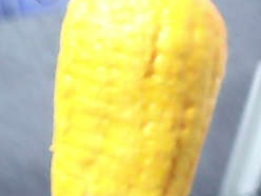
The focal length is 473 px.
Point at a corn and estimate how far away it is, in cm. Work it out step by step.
Position in the image: (131, 152)
Edges: (51, 166), (190, 184)
Apparent span = sqrt((190 - 51)**2 + (184 - 166)**2) = 140 px
Physical span ~ 3.5 cm
Distance from the camera = focal length * physical span / apparent span = 473 * 3.5 / 140 = 11.8 cm
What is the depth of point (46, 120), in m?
0.582
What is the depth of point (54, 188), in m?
0.121
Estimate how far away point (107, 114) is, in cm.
10.6
